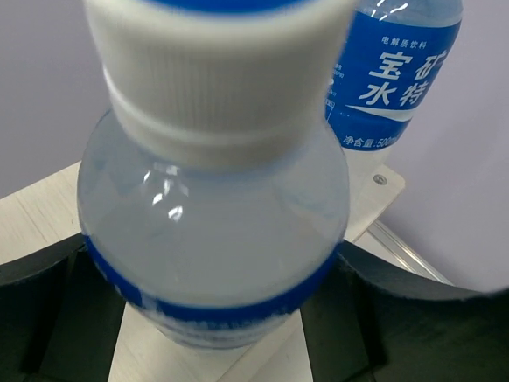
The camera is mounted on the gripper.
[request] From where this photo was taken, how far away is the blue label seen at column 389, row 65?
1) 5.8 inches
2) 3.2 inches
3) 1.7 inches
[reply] 1) 5.8 inches
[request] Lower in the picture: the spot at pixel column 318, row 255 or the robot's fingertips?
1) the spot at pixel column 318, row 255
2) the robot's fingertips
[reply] 1) the spot at pixel column 318, row 255
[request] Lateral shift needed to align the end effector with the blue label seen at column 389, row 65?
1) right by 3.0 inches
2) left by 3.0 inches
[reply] 1) right by 3.0 inches
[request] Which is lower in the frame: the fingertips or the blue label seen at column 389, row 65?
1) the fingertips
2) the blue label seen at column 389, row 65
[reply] 1) the fingertips
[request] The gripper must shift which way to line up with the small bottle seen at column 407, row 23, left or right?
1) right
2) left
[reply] 1) right
